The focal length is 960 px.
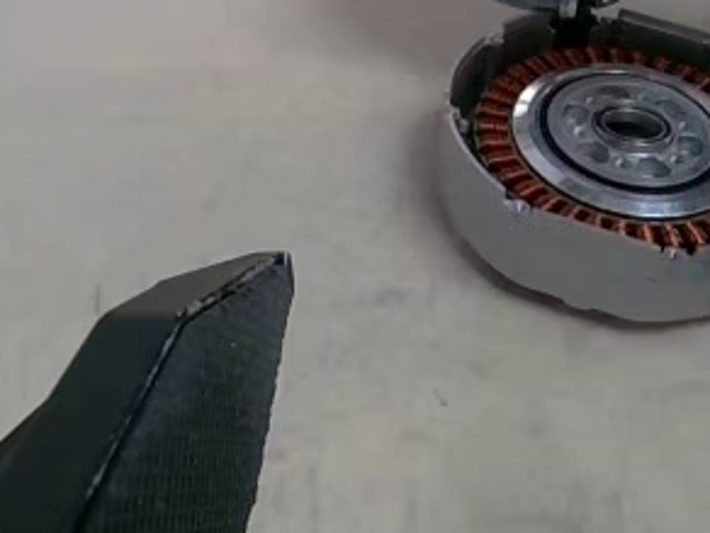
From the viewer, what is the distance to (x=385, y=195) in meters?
0.228

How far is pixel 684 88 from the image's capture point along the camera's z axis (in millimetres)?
222

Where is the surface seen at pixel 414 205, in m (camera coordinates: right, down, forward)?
(0.014, -0.014, 0.225)

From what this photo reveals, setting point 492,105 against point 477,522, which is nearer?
point 477,522

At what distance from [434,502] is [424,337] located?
0.037 meters

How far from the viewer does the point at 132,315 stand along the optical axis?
8.2cm

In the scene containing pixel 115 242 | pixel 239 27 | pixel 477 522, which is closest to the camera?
pixel 477 522

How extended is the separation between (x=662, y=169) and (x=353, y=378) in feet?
0.264

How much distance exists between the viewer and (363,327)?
0.670 ft

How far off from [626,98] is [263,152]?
88 mm

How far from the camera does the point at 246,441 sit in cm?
9.0

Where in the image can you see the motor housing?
[630,169]

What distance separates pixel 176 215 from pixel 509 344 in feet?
0.264

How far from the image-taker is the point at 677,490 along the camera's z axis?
0.585ft

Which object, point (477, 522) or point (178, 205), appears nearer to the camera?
point (477, 522)

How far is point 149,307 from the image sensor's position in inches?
3.28

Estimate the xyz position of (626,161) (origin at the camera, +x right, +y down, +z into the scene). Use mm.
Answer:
(60, -23, 207)

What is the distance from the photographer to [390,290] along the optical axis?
21.0 cm
